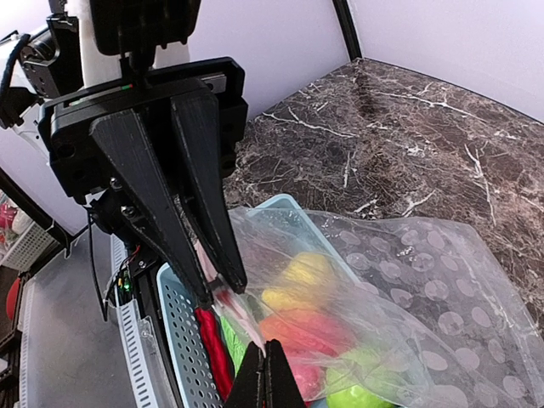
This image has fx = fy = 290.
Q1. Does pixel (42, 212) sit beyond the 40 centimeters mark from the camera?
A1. yes

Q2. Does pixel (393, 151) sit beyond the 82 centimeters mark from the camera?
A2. no

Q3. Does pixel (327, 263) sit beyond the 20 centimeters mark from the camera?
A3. yes

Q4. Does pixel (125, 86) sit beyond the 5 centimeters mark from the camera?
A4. yes

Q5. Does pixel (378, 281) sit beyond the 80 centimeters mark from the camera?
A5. no

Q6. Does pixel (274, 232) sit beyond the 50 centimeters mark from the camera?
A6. no

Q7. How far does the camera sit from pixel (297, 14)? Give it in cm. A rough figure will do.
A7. 67

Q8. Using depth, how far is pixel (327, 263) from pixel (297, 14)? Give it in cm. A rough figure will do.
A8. 67

